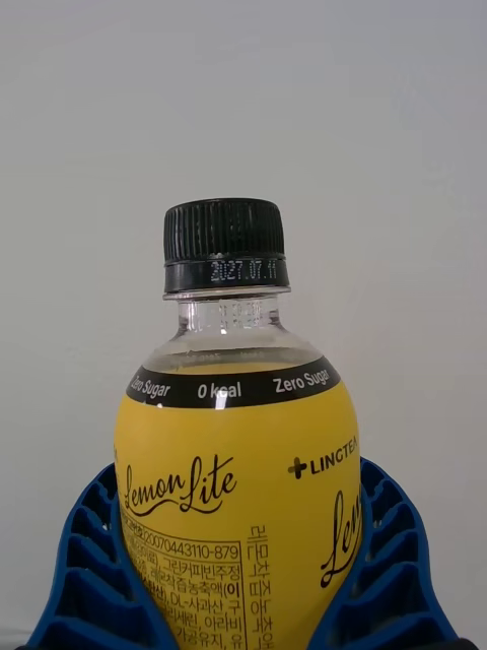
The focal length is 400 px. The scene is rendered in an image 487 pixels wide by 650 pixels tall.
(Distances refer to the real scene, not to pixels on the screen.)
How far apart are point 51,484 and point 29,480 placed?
15 millimetres

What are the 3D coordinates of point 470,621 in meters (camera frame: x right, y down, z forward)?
(0.124, 0.160, 0.215)

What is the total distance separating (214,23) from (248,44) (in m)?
0.03

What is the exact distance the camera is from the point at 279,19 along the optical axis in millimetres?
245

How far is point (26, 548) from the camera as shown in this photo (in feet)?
0.82

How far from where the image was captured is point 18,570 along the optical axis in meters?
0.25

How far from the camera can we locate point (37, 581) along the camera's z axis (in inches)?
9.92

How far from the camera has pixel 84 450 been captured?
0.811 ft

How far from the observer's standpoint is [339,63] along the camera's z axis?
24.0 cm

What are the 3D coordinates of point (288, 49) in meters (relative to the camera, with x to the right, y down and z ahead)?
(0.029, -0.171, 0.244)

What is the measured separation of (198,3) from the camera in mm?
250

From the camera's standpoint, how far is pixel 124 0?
0.837 ft

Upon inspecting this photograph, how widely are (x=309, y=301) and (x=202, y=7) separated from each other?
199 millimetres

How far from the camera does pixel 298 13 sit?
0.800ft

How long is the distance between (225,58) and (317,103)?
0.07 meters

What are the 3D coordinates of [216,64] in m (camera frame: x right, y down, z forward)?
(-0.016, -0.164, 0.247)
